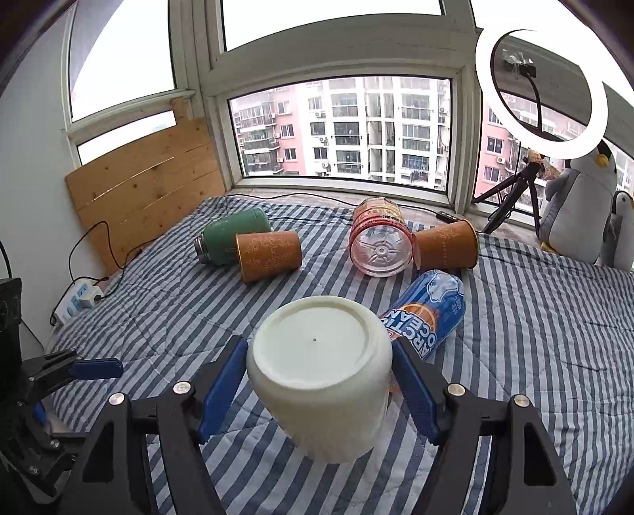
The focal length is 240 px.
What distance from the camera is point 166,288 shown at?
352 millimetres

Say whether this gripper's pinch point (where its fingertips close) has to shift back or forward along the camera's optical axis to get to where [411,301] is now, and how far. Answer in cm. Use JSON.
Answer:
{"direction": "forward", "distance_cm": 7.9}

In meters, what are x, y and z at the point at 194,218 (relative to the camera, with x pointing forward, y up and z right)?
(0.567, 0.149, -0.319)

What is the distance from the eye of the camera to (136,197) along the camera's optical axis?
0.467 meters

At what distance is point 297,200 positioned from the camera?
1.919 ft

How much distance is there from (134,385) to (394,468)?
29.5cm

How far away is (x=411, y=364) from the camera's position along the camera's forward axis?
0.309ft

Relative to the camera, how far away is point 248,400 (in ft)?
0.682

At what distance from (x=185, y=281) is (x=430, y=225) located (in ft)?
1.549

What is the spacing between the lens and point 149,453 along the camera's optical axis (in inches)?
5.98

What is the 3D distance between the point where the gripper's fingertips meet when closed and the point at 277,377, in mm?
42

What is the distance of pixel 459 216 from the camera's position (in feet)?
1.529

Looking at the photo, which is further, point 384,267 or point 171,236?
point 171,236

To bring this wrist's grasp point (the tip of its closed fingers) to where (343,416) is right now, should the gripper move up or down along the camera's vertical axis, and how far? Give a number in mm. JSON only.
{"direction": "down", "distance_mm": 24}

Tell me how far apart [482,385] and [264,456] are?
216 millimetres

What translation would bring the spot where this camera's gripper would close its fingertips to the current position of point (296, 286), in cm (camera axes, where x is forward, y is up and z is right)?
(20.2, 2.2, -2.8)

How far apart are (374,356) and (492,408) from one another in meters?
0.055

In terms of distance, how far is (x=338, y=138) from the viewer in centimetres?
56.8

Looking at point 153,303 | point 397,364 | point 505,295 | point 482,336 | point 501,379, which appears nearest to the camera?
point 397,364

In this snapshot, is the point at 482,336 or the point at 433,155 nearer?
the point at 482,336

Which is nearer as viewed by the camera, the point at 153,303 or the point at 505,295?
the point at 505,295

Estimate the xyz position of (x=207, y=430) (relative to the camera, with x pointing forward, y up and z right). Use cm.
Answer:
(6.4, -5.2, -3.7)

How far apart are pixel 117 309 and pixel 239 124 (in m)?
0.641

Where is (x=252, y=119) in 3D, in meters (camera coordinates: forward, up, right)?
(0.619, 0.481, -0.199)

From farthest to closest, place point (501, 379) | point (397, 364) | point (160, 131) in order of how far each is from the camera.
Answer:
1. point (160, 131)
2. point (501, 379)
3. point (397, 364)

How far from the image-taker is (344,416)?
0.093 metres

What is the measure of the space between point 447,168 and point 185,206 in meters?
0.707
